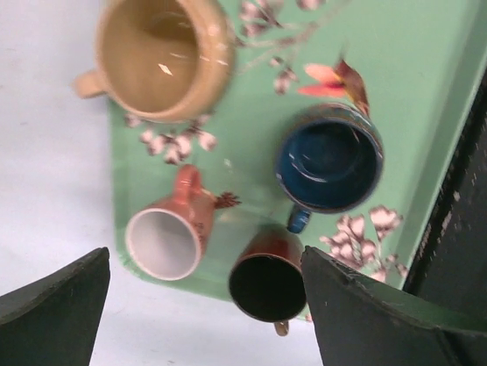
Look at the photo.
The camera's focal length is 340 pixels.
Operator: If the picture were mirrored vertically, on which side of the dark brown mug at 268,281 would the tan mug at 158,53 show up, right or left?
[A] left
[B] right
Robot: A
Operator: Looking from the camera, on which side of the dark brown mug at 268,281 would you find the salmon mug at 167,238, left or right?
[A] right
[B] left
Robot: B
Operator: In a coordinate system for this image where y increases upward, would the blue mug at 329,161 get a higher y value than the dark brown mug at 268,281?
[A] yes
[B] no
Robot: A
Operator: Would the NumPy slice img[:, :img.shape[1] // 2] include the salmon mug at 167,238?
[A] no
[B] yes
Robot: B
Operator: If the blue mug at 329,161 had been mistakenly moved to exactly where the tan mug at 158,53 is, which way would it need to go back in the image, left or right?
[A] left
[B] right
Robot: B
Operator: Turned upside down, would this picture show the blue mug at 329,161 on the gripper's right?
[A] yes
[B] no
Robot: B
